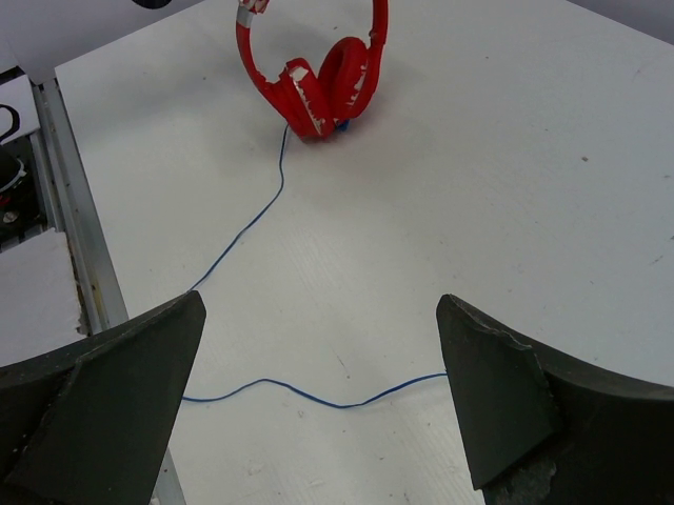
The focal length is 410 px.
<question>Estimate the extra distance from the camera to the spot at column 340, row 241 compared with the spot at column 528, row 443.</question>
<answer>roughly 13.3 in</answer>
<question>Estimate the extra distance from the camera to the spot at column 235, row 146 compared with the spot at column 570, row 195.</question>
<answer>roughly 4.9 in</answer>
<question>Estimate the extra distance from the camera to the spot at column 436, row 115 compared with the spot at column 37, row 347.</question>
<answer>roughly 3.5 in</answer>
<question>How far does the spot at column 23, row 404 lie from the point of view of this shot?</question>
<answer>roughly 2.5 in</answer>
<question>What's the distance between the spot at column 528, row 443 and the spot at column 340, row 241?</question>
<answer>roughly 13.6 in</answer>
